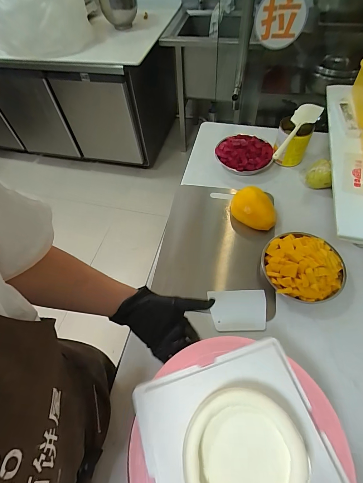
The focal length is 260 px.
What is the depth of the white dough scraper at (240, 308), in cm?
59.7
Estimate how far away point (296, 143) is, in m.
0.767
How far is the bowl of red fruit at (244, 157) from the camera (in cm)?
84.7
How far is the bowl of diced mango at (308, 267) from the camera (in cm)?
61.5
